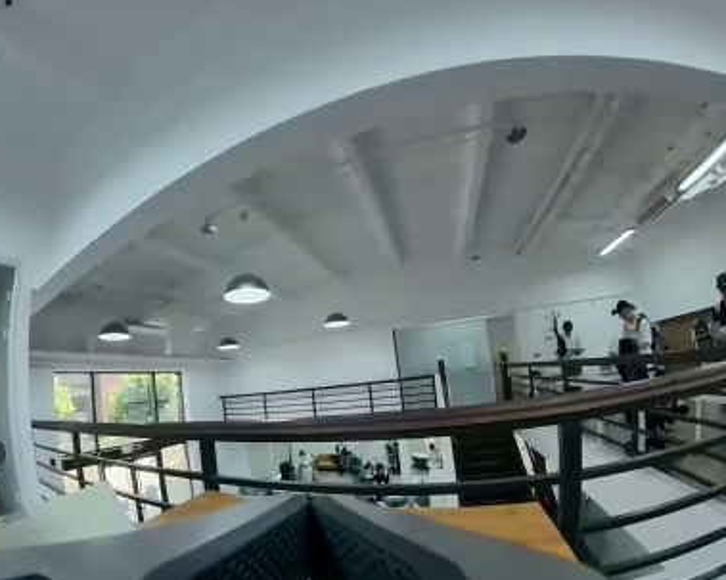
Along the viewing direction, how far away is the surface at (117, 297)?
(A) 2.68 metres
(B) 4.47 metres
Answer: (B) 4.47 metres
So how far away from us is the surface at (271, 142) in this picture?
(A) 0.26 metres
(B) 0.12 metres
(C) 1.21 metres
(D) 0.56 metres
Answer: (C) 1.21 metres
Guess how far the surface at (338, 125) is from the lens.
(A) 1.86 metres
(B) 1.20 metres
Answer: (B) 1.20 metres
